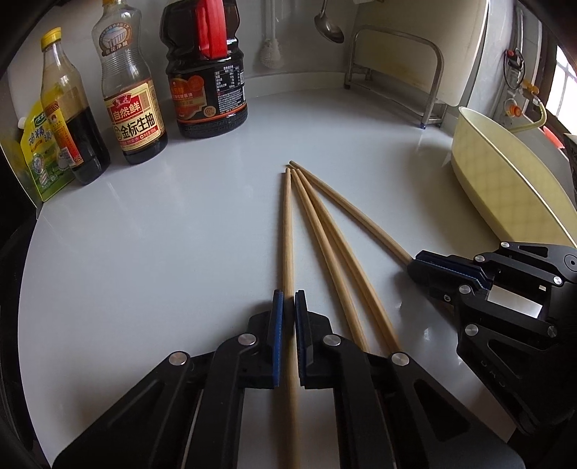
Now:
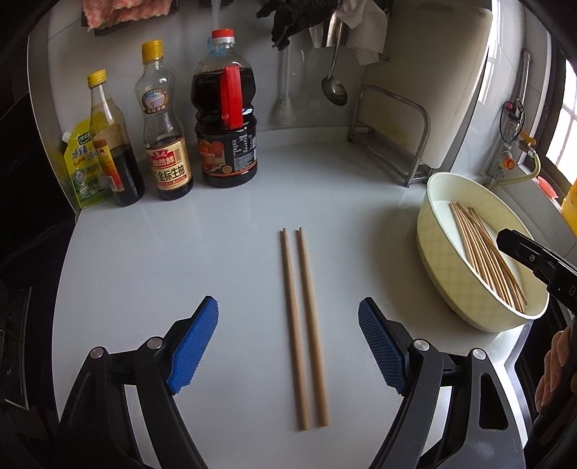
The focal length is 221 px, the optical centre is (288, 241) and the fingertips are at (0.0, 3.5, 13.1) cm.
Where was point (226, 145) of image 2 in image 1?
[207, 79]
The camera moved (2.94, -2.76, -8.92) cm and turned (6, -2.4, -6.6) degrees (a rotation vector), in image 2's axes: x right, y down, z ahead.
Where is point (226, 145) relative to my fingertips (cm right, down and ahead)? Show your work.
Same point in image 1: (207, 79)
Lens distortion: too large to triangulate
Estimated depth: about 29.9 cm
Right of the camera: about -9.3 cm
Down from the camera: about -14.2 cm
Offset = (right, down, depth) - fingertips = (-9.3, -14.2, 29.9) - (0.0, 3.5, 13.1) = (-9.3, -17.7, 16.8) cm
Would the fingertips close on that exact spot? no
